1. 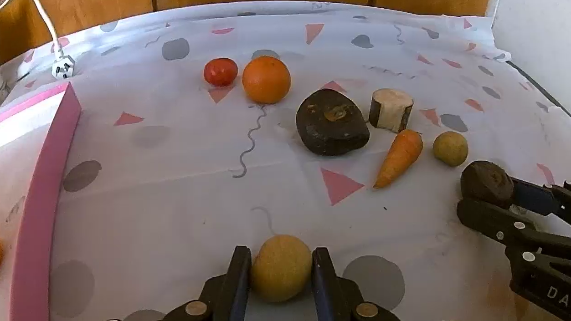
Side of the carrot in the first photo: right.
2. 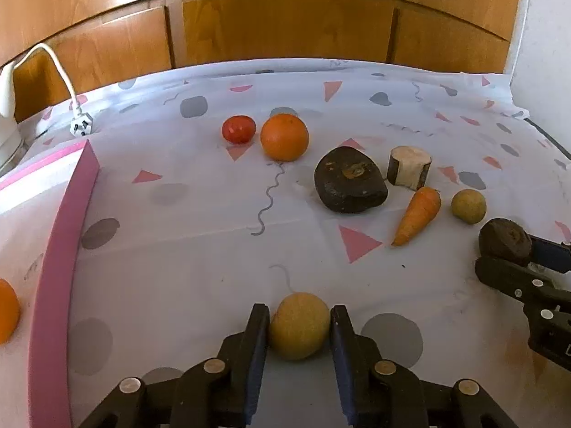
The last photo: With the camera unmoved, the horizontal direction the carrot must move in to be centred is left.
